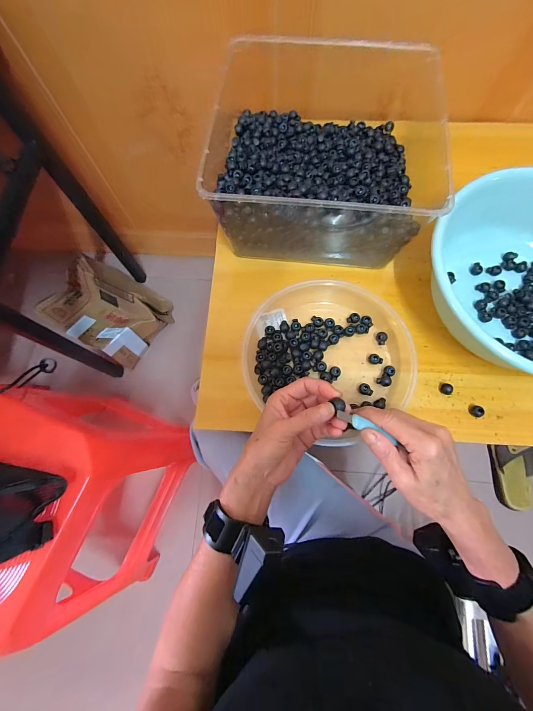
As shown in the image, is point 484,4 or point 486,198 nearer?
point 486,198

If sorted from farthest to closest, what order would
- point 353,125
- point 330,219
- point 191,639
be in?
point 353,125 > point 330,219 > point 191,639

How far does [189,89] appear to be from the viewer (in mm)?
568

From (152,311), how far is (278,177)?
0.599 metres

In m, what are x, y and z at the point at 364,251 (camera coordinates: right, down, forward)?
(0.141, -0.149, 0.424)

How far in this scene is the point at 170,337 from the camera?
1005 mm

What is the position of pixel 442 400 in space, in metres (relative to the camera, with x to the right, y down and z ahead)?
(0.245, 0.063, 0.411)

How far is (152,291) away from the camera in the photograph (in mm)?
1035

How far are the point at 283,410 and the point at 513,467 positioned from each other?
2.801ft

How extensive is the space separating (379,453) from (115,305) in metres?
0.874

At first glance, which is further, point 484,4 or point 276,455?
point 484,4

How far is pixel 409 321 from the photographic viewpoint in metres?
0.444

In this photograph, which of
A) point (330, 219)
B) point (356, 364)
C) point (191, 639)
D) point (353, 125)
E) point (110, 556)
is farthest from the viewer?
point (110, 556)

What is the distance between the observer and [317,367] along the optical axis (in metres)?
0.418

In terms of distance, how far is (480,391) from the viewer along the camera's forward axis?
1.360 feet

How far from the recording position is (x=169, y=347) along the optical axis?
3.299 feet

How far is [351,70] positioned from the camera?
1.735ft

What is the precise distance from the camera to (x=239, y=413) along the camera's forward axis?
1.432 feet

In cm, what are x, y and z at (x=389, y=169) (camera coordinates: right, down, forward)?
(18.8, -28.4, 45.0)

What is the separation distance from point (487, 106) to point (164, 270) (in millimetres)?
952

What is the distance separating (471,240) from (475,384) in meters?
0.213

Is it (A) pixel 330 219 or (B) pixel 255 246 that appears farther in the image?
(B) pixel 255 246

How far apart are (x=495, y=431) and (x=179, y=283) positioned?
0.984 metres
